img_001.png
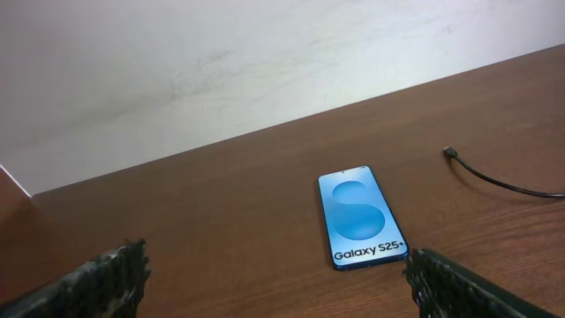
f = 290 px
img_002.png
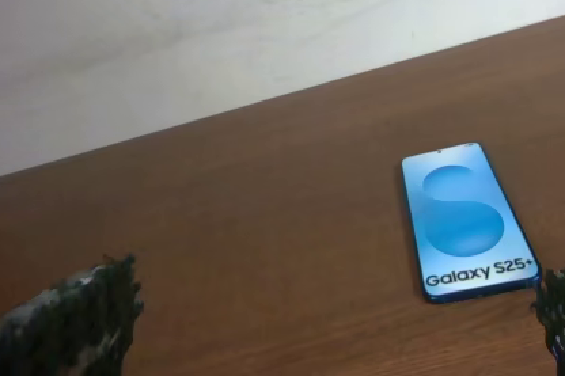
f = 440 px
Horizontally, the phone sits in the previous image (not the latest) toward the right.
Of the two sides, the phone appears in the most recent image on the right.
